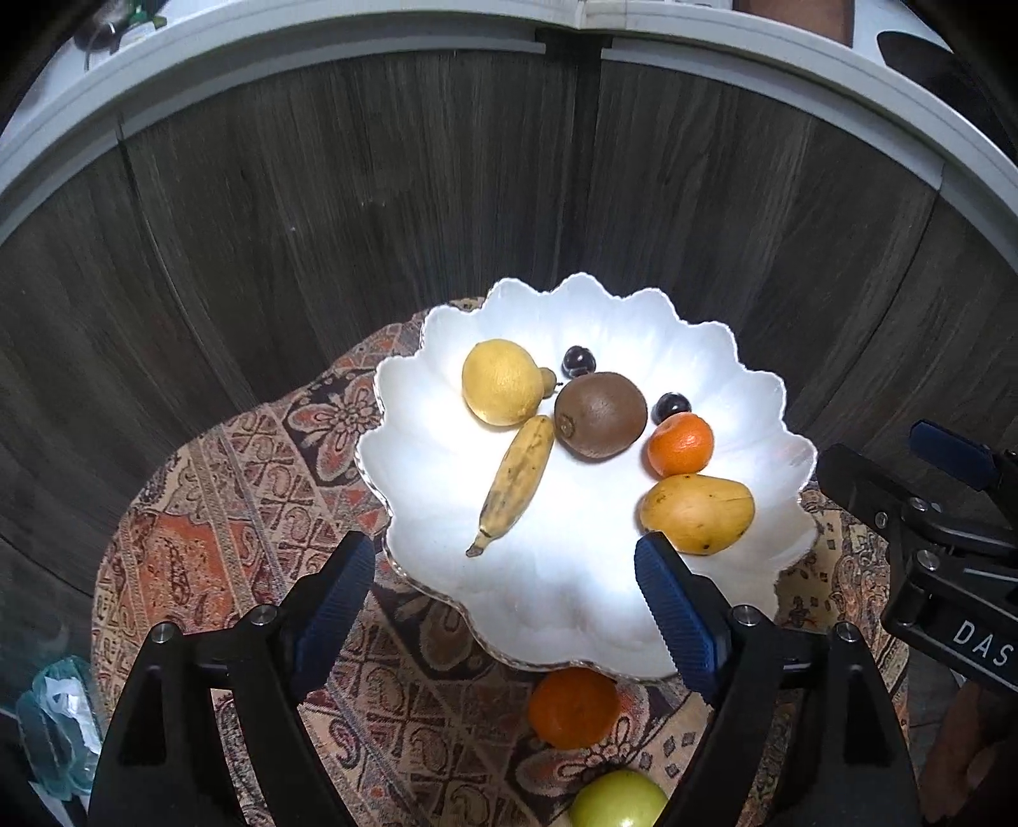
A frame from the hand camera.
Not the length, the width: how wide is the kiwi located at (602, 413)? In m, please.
~0.062 m
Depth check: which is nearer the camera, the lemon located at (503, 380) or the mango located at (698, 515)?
The mango
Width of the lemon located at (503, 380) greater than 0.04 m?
Yes
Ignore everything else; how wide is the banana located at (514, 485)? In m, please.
~0.025 m
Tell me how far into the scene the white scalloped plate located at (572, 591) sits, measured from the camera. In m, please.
~0.211 m
